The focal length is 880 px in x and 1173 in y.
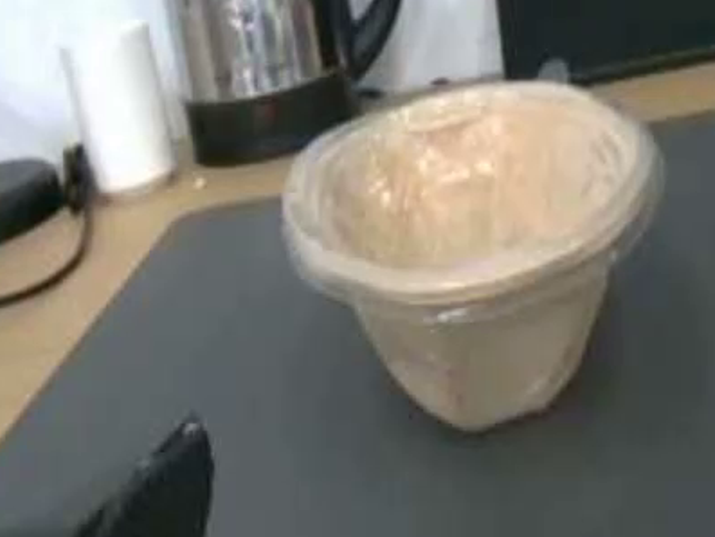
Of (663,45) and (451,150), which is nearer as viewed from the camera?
(451,150)

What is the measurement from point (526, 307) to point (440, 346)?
36 millimetres

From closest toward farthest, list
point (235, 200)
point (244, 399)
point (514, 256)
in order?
point (514, 256)
point (244, 399)
point (235, 200)

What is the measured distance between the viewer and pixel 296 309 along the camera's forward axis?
0.47 meters

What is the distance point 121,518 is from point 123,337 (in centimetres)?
40.8

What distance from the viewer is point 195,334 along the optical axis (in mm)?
467

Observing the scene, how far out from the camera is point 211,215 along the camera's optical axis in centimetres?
64.5

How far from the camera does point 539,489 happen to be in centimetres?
28.6

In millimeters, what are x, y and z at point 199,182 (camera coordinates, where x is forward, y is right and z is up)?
(731, -122, 50)

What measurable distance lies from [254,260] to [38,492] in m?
0.20

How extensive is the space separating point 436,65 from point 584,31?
184 mm

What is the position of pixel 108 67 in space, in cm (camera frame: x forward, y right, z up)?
(70.6, -18.4, 11.3)

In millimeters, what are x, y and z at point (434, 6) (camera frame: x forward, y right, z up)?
(843, 78, 186)

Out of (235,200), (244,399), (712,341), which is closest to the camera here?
(712,341)

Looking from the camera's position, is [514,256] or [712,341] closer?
[514,256]

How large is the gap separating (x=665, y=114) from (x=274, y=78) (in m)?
0.31

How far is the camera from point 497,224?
40.7 cm

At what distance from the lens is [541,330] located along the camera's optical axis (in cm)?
29.0

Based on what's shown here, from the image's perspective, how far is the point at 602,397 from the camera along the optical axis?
32.2cm

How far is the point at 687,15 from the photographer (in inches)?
27.51

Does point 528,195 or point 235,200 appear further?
point 235,200

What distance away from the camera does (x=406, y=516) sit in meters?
0.29

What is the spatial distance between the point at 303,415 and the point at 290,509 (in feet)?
0.19
